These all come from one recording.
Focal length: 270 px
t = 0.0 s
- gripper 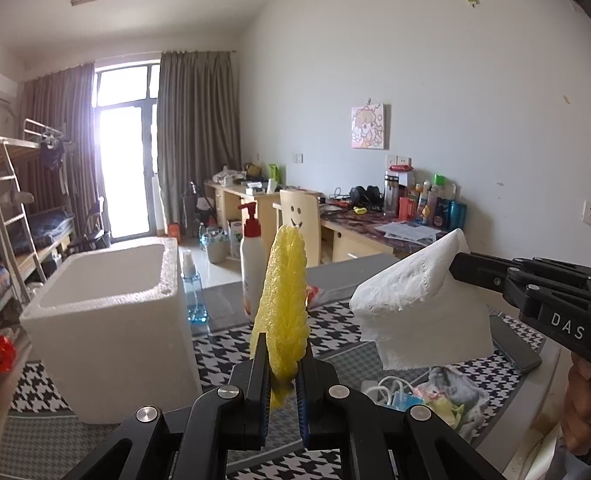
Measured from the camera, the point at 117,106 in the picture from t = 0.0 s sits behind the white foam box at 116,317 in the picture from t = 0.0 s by 258.2 cm.
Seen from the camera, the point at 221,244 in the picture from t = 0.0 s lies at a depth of 260.5 cm.
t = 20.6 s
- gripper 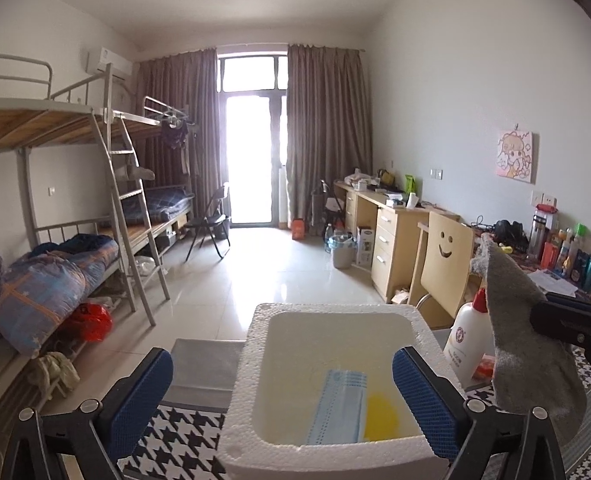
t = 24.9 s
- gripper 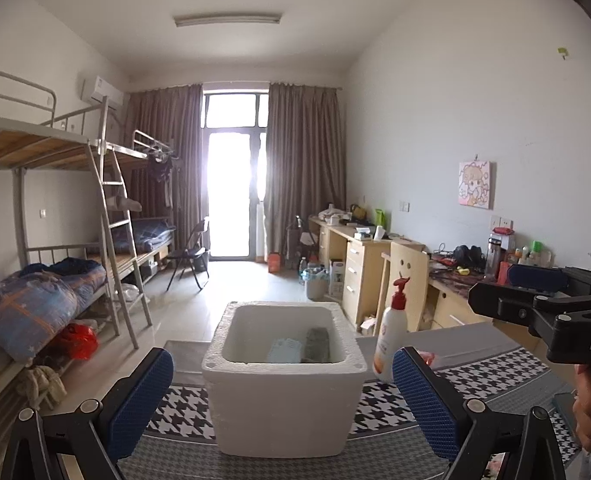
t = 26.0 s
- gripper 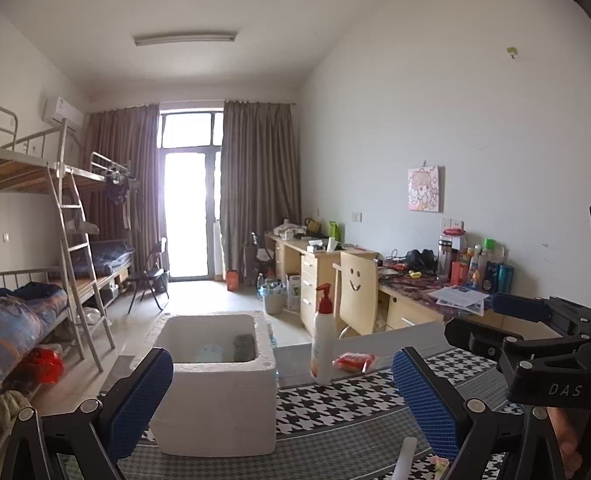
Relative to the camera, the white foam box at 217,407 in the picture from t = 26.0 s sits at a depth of 25.2 cm.
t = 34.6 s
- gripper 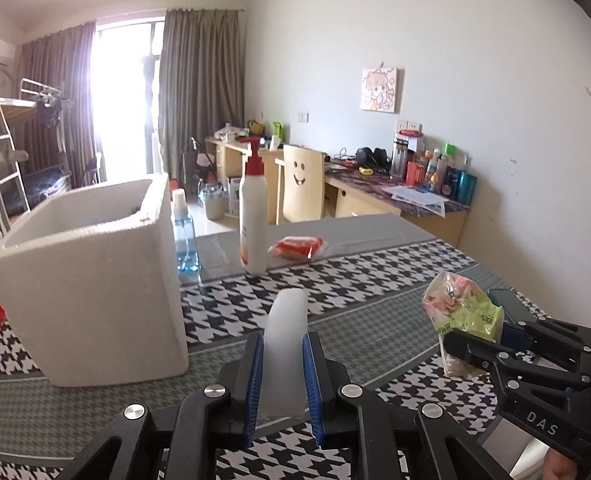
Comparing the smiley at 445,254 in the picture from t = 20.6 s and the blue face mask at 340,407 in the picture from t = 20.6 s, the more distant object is the smiley.
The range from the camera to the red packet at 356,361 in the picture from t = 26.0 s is 50.2 cm.
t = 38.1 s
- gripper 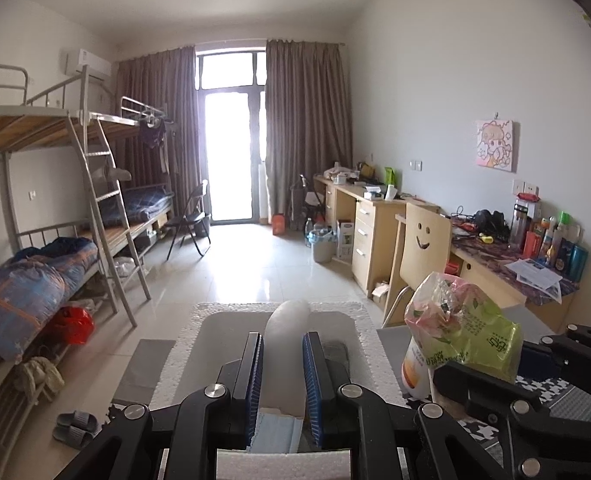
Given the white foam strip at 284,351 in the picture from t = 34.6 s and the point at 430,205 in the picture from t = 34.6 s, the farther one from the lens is the point at 430,205 in the picture from t = 34.6 s.
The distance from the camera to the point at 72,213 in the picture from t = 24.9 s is 219.4 cm.
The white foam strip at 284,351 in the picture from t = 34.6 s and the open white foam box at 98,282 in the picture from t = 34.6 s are 13.9 cm apart.
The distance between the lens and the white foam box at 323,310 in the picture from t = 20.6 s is 25.7 cm.
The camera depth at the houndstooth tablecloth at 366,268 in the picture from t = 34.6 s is 43.7 cm.
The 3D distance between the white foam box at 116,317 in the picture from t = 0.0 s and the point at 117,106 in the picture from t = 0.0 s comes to 397.3 cm.
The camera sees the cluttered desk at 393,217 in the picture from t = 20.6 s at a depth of 177.0 cm.
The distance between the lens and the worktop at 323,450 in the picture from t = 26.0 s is 28.9 cm.
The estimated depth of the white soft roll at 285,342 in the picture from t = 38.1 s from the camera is 12.3 cm.
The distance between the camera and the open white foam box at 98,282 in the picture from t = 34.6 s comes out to 14.8 cm.
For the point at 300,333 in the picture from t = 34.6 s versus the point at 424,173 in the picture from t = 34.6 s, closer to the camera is the point at 300,333 in the picture from t = 34.6 s.
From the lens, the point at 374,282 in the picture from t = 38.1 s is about 191.6 cm away.
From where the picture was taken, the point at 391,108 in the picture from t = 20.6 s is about 276.7 cm away.
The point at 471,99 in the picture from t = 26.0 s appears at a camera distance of 112.4 cm.
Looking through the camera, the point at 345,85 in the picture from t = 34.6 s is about 166.0 cm away.
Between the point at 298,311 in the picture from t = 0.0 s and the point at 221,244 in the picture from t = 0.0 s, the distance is 262.2 cm.
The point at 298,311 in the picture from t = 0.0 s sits 9.1 cm from the camera.
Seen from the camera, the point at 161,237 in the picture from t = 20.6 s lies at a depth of 269.3 cm.
